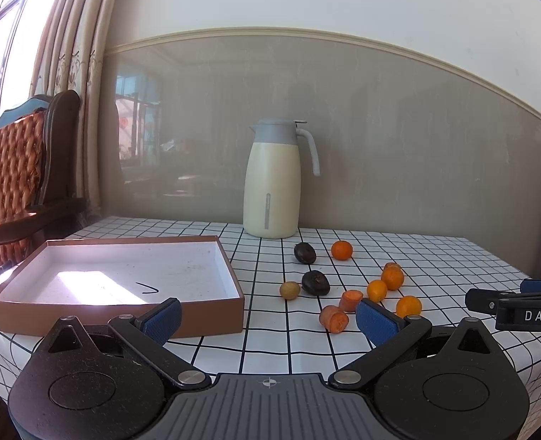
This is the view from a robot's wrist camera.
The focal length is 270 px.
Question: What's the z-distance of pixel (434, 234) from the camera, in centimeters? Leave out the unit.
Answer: 72.8

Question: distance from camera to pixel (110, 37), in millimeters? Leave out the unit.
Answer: 613

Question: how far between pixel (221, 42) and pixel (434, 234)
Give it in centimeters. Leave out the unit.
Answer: 85.8

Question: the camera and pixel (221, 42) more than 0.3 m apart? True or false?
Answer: True

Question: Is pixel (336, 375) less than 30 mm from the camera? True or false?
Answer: False

